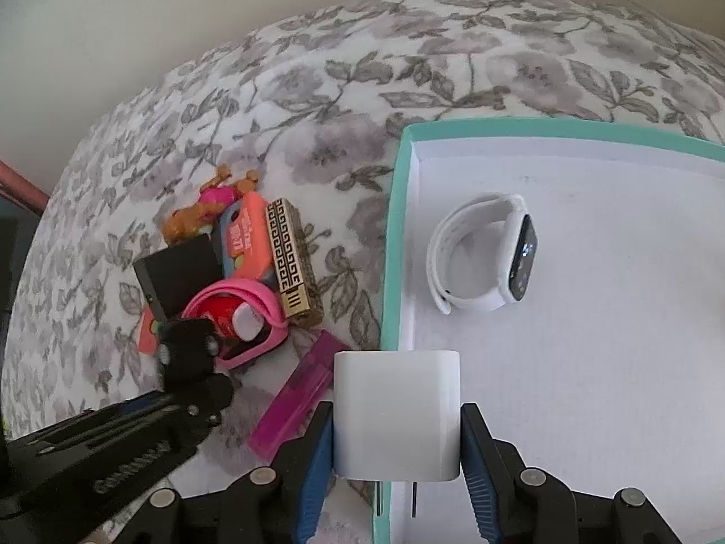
**Question:** With col = 1 - int(2 * x / width), which index would the white smartwatch get, column 1 or column 0?
**Answer:** column 0

**Question:** Taking image rows numbered from the bottom, is the row of the white charger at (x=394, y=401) minus the row of the white smartwatch positive or negative?
**Answer:** negative

**Question:** A robot ignoring depth compares the image sizes of the white smartwatch and the white charger. Would it overestimate or underestimate the true size of the white smartwatch relative to the white charger?
**Answer:** underestimate

**Question:** If this photo were mirrored left to right, would the white smartwatch end up on the left half?
**Answer:** yes

